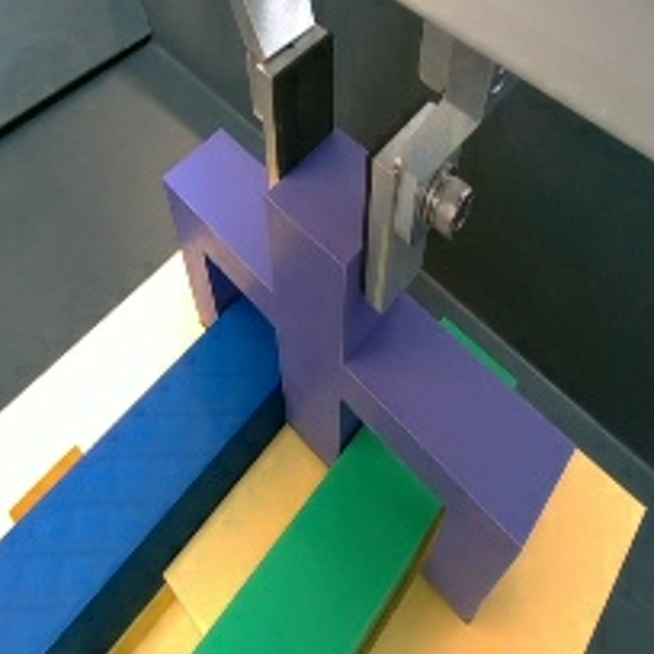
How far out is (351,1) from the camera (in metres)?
0.29

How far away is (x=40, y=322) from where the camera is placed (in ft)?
1.02

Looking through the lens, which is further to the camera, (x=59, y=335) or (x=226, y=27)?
(x=226, y=27)

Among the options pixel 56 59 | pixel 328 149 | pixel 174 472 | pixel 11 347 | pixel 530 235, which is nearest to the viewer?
pixel 328 149

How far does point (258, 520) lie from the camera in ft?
0.66

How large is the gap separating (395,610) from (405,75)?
0.21 m

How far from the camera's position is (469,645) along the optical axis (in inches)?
7.19

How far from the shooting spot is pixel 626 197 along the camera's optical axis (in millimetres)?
226

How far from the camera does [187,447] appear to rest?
7.35 inches

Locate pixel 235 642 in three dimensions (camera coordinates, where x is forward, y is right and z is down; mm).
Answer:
(152, -28, 73)

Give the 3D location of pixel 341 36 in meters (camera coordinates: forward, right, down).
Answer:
(0.304, 0.009, -0.131)

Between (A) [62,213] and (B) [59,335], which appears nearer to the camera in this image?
(B) [59,335]

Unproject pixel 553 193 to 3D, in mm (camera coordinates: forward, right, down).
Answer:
(249, 111, -49)

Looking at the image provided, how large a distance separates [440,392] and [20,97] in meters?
0.40

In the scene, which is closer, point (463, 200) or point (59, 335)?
point (463, 200)

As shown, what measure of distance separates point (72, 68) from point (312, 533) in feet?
1.27

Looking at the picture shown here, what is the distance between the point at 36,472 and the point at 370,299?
0.527 feet

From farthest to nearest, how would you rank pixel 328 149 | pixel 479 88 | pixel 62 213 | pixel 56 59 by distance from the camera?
pixel 56 59
pixel 62 213
pixel 328 149
pixel 479 88

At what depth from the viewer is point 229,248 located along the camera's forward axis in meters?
0.18

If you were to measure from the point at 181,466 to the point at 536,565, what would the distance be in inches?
5.55

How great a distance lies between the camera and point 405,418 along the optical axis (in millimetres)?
152

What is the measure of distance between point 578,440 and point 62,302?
1.048 ft

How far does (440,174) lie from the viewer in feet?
0.38
